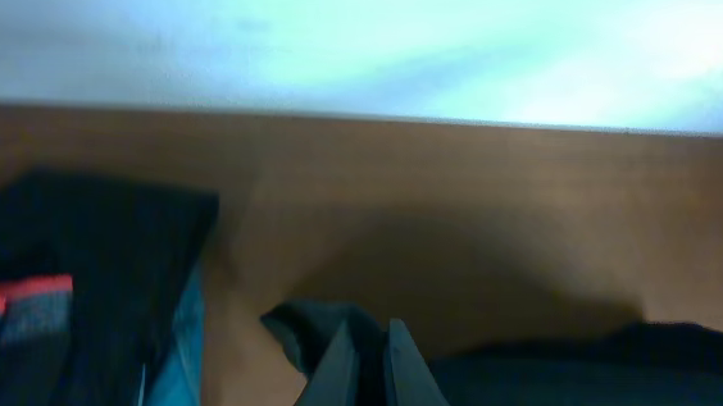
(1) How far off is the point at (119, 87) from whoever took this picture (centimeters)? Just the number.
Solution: 56.0
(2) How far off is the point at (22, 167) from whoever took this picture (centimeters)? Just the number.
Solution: 54.4
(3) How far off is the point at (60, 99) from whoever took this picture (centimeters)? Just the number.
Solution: 57.6
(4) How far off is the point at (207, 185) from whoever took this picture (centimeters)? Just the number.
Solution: 57.4
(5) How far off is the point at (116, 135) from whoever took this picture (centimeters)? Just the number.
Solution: 58.1
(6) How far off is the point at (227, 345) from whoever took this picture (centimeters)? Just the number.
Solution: 50.1
